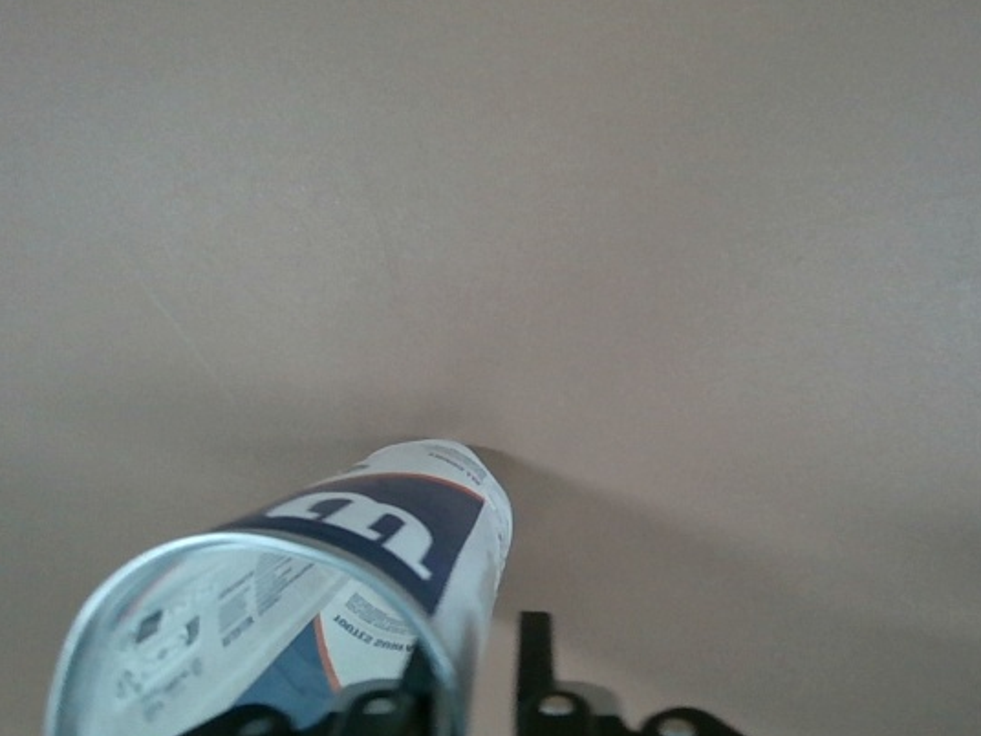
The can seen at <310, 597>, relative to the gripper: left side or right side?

Left, as far as I can tell.

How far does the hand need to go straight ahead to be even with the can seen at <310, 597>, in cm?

I'd say 5.9 cm.

